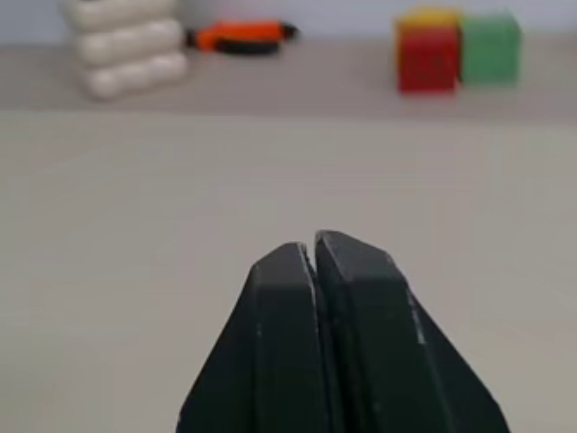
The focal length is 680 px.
**Question:** Estimate depth: the surface at 333,290. (Unit: m)
**Answer:** 0.082

**Question:** Work out how far the surface at 364,409 is from the camera's viewpoint. (Unit: m)
**Answer:** 0.064

**Question:** How far does the surface at 403,97 lie from the point of view of this shot, in m?
**Answer:** 0.482

**Question:** the depth at the surface at 490,30, in m?
**Answer:** 0.466

**Question:** what is distance of the surface at 314,368 to the camera
(Unit: m)
**Answer:** 0.066

**Question:** Is distance camera to the surface at 226,376 smaller than 0.03 metres?
**Answer:** no

